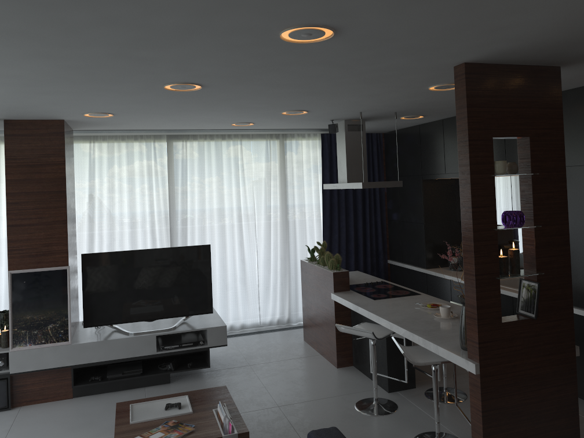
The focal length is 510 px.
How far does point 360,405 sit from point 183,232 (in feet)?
10.3

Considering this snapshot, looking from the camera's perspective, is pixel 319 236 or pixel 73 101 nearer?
pixel 73 101

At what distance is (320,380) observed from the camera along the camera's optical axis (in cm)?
500

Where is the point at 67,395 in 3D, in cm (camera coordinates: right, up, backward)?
(-204, -160, -481)

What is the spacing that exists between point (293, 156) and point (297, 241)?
116 centimetres

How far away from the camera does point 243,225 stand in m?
6.76

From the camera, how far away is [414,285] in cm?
668

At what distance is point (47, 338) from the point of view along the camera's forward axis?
4691 mm

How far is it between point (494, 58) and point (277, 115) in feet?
7.85

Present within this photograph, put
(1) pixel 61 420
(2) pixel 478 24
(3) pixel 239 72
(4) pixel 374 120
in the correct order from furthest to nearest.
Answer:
(4) pixel 374 120 → (1) pixel 61 420 → (3) pixel 239 72 → (2) pixel 478 24

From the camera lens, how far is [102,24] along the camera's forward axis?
80.5 inches

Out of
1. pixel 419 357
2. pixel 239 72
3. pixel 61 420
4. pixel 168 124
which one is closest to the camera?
pixel 239 72

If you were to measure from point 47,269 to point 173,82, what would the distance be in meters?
2.44

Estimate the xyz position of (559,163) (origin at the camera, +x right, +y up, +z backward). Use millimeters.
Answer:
(1705, 352, -3240)

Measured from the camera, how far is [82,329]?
5247mm

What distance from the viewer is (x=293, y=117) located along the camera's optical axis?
5.19m

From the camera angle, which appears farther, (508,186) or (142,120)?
(508,186)

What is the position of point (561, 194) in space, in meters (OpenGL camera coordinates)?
(1.71, 0.16, -3.25)

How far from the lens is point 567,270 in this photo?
3287mm

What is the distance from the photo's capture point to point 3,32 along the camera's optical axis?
2096 millimetres

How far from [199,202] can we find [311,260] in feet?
5.45

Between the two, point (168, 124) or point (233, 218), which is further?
point (233, 218)

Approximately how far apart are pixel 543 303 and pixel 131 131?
4.45 metres
